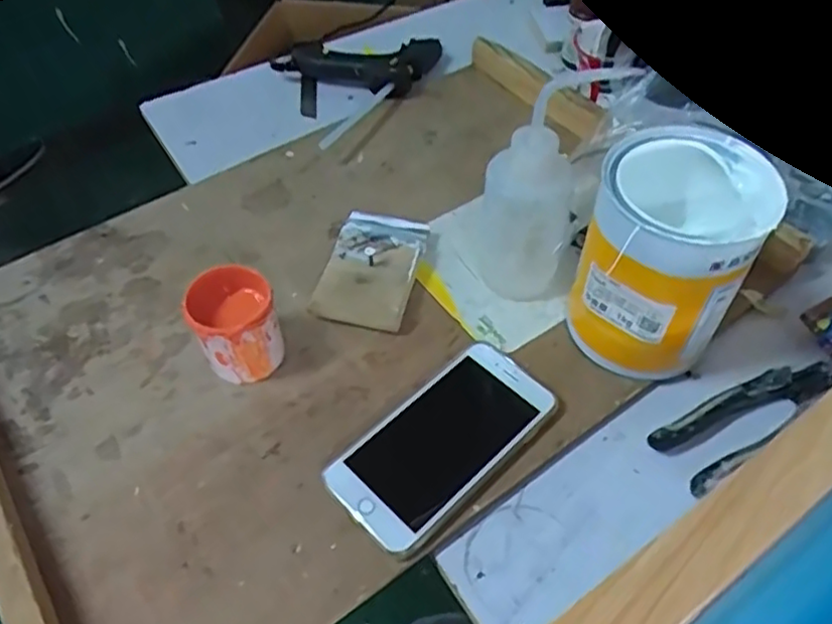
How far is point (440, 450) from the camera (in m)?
0.45
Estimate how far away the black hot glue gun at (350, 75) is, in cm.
73.6
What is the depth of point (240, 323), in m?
0.45
